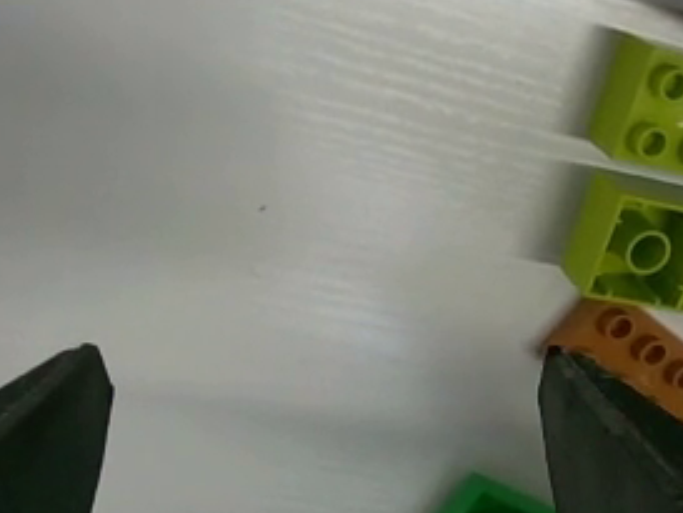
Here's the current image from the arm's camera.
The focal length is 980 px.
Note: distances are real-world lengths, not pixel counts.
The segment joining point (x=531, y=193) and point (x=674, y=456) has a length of 18.7 cm.
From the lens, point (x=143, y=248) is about 26.8 cm away.
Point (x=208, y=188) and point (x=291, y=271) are 3.4 cm apart.
